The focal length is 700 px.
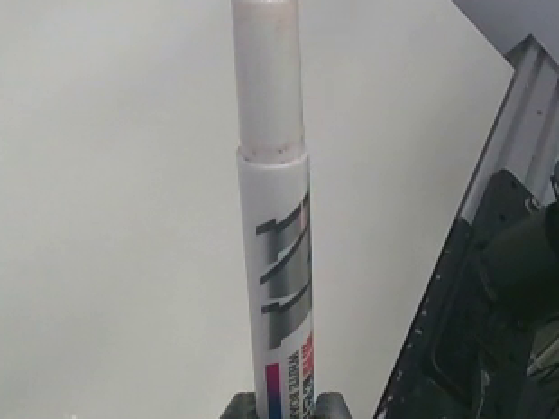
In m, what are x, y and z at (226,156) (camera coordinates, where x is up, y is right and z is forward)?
(0.028, -0.028, 0.387)

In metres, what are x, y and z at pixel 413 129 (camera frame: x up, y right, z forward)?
(0.056, 0.095, 0.500)

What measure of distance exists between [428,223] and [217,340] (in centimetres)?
19.1

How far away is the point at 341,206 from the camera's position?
0.421 m

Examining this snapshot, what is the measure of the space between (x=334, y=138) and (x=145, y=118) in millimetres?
129

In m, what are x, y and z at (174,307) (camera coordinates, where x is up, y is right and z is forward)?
(-0.046, -0.048, 0.325)

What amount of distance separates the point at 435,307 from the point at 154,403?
195 mm

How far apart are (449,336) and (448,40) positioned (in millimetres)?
280

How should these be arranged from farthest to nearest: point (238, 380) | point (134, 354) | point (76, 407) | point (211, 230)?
point (211, 230) → point (238, 380) → point (134, 354) → point (76, 407)

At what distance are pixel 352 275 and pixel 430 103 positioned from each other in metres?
0.186

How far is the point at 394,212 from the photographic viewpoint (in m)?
0.446

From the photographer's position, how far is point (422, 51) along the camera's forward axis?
0.553 metres

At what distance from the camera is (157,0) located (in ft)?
1.358

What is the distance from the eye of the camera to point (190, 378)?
12.28 inches

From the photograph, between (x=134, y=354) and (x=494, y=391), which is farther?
(x=494, y=391)

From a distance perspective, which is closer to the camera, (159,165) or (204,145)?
(159,165)

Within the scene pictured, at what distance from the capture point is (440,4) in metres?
0.606

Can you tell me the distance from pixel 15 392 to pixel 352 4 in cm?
37.2

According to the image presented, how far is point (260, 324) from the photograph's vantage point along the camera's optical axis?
10.8 centimetres

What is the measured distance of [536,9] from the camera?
0.640 m

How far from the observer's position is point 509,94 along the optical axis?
0.602 metres

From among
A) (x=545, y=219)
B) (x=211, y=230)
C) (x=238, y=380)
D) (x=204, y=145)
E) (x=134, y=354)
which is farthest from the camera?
(x=545, y=219)

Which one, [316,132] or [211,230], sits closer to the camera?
[211,230]
